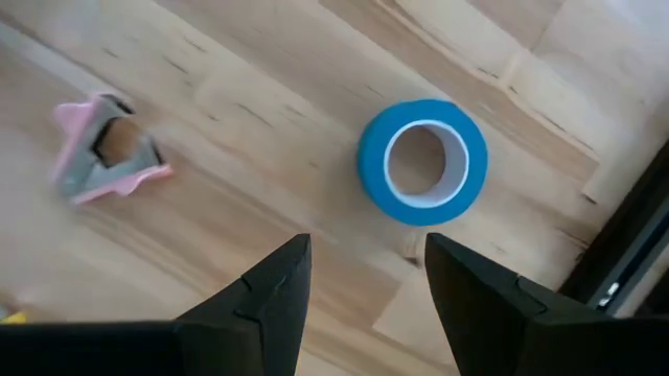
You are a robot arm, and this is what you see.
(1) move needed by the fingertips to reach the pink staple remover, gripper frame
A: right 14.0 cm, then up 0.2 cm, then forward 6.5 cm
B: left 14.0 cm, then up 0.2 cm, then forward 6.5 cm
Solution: B
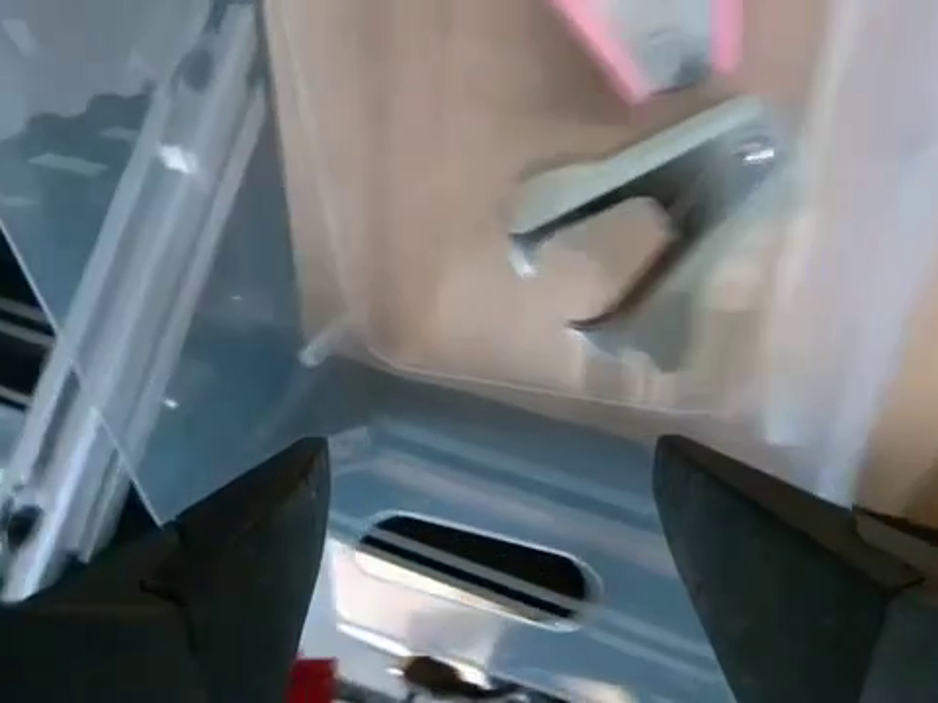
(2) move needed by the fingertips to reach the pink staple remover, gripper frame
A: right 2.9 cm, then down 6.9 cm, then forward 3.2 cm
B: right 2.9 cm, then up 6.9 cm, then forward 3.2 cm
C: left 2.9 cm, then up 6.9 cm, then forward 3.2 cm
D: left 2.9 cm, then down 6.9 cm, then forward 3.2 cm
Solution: B
